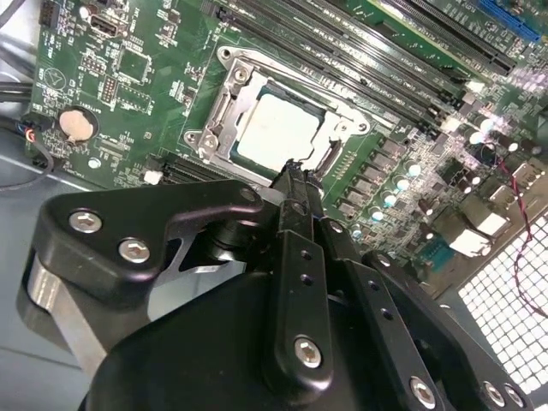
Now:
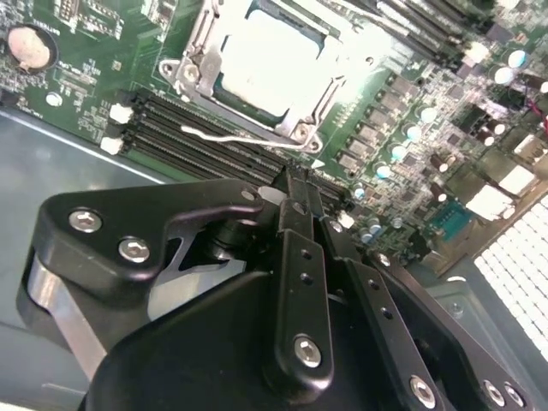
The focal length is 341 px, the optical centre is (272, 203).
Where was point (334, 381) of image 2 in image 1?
on the gripper
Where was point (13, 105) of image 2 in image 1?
[60, 169]
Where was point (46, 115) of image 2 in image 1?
[87, 175]
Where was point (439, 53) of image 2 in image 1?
[421, 121]
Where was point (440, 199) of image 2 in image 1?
[428, 237]
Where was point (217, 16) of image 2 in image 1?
[233, 98]
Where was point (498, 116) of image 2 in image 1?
[476, 166]
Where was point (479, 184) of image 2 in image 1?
[460, 225]
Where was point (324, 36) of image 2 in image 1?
[324, 110]
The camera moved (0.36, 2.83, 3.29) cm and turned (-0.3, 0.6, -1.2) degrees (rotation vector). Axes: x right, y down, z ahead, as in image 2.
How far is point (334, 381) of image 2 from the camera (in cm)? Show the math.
Match in image 1: it moves with the camera, so can't triangulate
Depth by eye ≈ 6.6 cm
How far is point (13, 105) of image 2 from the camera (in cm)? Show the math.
Match in image 1: (60, 169)
Lens distortion: small
With the camera's turn undone = (60, 169) rotated by (0.3, -0.6, 1.2) degrees = (56, 162)
Parallax in y = 162 - 105 = 57 px
Pixels from centre = 162 - 203 = -41 px
Depth = (focal length * move down - pixels from centre * move ahead) / parallax = (341 * 2.83 - (-41) * 3.29) / 57 = (965.03 - (-134.89)) / 57 = 1099.92 / 57 = 19.3 cm
